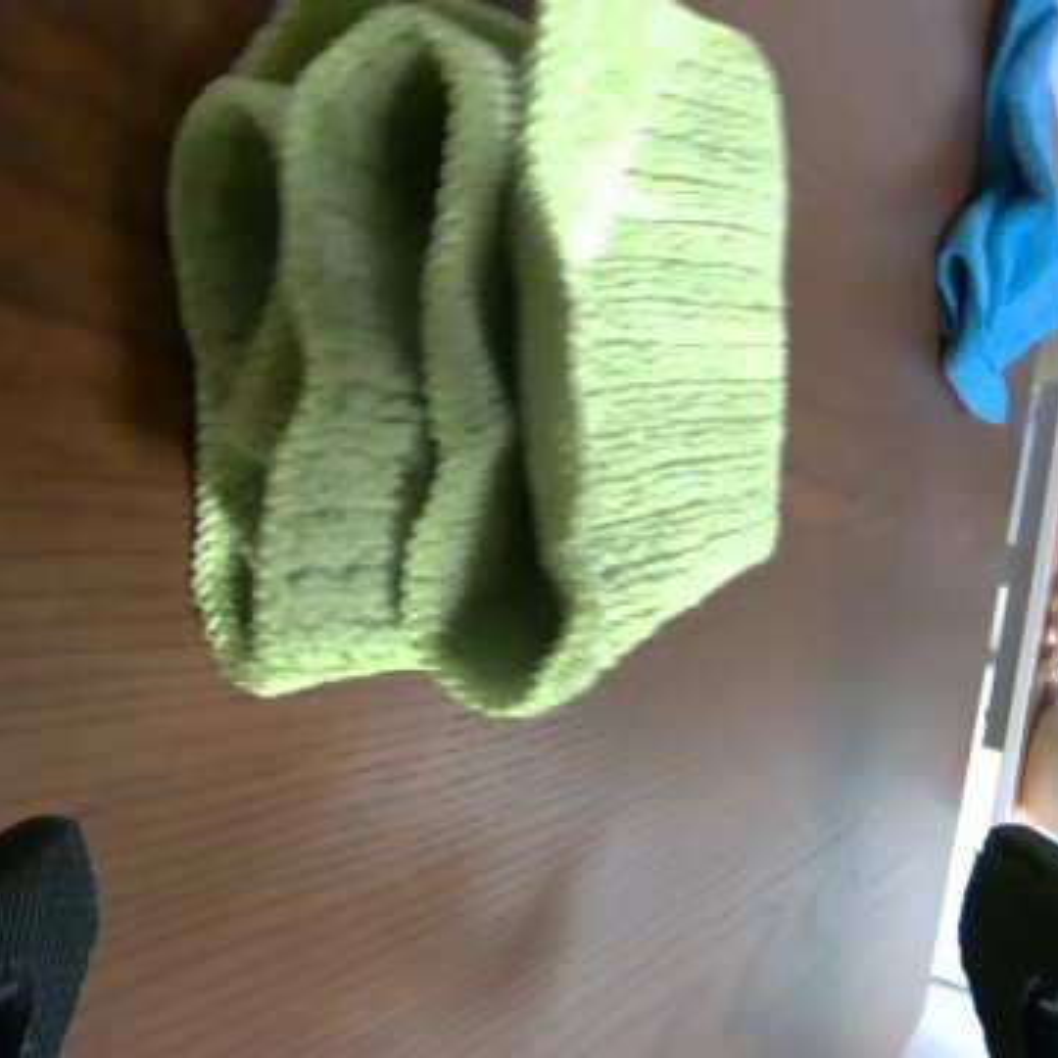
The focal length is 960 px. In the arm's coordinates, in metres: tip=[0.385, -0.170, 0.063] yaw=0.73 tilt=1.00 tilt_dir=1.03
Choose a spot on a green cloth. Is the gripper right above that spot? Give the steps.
Green cloth: at (483, 186)
Going straight down, the gripper lands at: (79, 702)
Offset right in the picture ≈ 0.027 m
Offset up in the picture ≈ 0.070 m
Picture right, in the arm's axes = (cos(yaw), sin(yaw)) = (cos(0.73), sin(0.73)) = (0.745, 0.667)
Picture up, in the arm's axes = (-sin(yaw), cos(yaw)) = (-0.667, 0.745)
Move = offset right * picture right + offset up * picture up = 0.027 * (0.745, 0.667) + 0.070 * (-0.667, 0.745) = (-0.027, 0.070) m
New position = tip + move = (0.385, -0.170) + (-0.027, 0.070) = (0.358, -0.100) m
Distance to move = sqrt((-0.027)^2 + 0.070^2) = 0.075 m
Lined up (within 0.02 m)? 0.075 >= 0.02, so no
